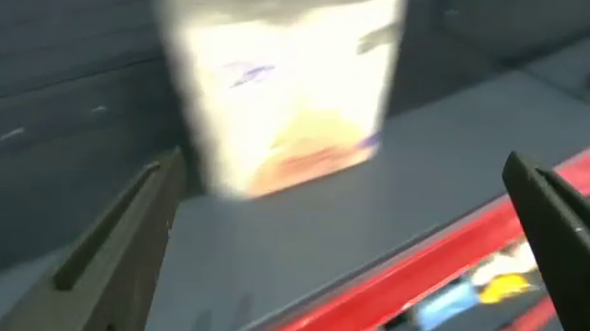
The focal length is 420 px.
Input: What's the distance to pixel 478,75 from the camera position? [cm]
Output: 51.2 centimeters
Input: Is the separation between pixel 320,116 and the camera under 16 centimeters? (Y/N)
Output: N
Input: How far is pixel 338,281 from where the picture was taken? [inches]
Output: 12.1 inches
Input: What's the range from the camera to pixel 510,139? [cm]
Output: 41.2 centimeters
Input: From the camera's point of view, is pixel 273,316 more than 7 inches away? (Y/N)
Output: Y
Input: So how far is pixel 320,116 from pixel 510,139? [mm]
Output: 209 millimeters
